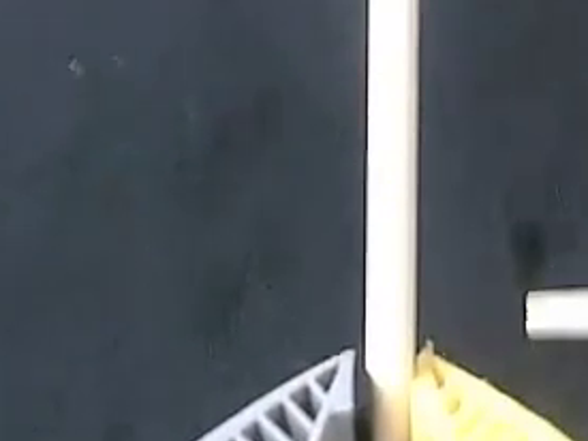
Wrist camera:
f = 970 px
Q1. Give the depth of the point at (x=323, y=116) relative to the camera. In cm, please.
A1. about 30.5 centimetres

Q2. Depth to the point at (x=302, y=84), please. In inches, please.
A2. about 12.4 inches

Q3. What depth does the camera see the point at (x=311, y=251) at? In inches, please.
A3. about 11.1 inches

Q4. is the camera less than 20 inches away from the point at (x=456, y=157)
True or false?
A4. true

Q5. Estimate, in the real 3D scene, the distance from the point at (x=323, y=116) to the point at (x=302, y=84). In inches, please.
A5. about 0.7 inches

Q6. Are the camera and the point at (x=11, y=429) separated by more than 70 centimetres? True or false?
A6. false

